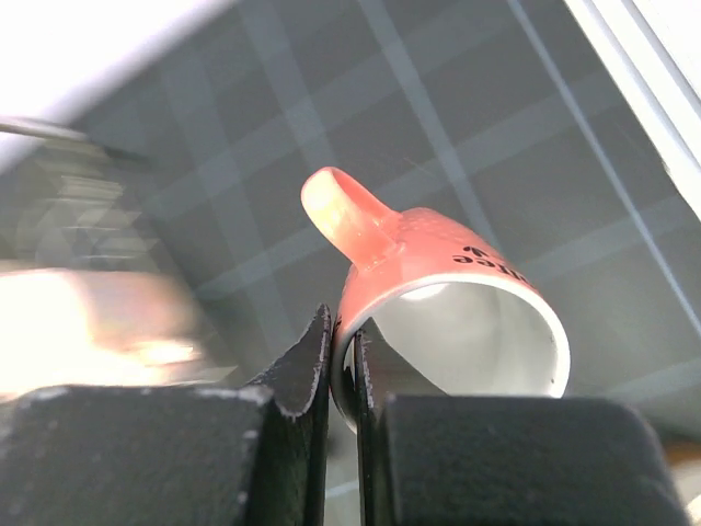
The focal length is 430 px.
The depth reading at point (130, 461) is 31 mm.
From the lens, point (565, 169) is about 354 mm away.
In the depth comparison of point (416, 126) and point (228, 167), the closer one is point (416, 126).
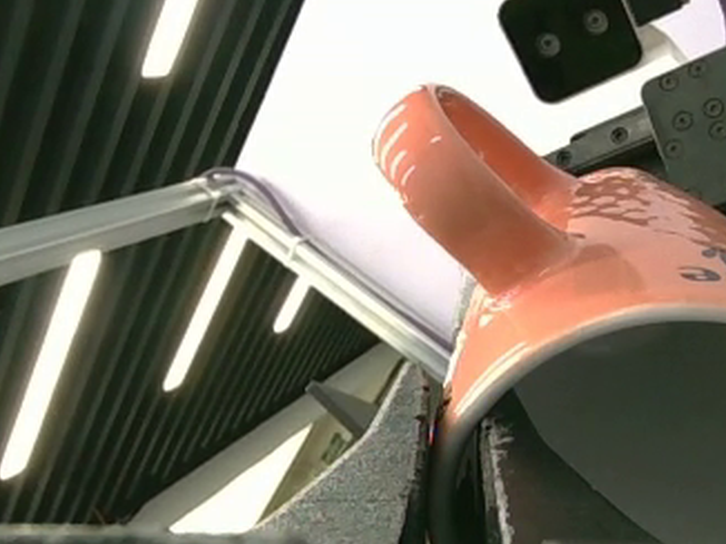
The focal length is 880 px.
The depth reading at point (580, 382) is 162 mm.
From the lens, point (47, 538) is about 36 mm away.
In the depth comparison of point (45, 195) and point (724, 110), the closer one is point (724, 110).
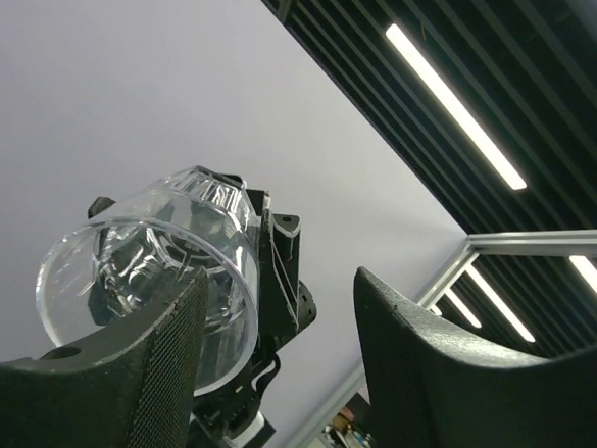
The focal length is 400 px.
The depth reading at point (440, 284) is 824 mm.
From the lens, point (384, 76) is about 2643 mm away.
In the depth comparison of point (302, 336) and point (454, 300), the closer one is point (302, 336).
